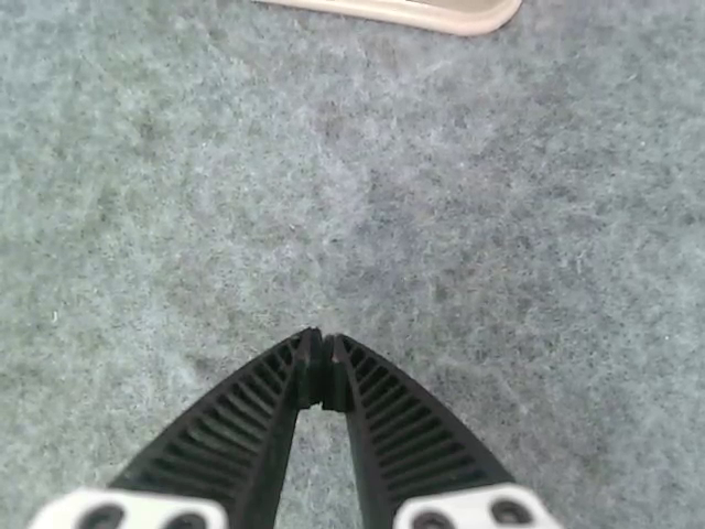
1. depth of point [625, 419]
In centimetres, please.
14.3 cm
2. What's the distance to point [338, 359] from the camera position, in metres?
0.118 m
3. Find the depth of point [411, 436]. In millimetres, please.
93 mm
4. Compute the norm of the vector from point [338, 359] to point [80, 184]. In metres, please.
0.115 m
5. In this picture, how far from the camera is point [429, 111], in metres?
0.166 m
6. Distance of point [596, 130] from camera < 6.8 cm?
no
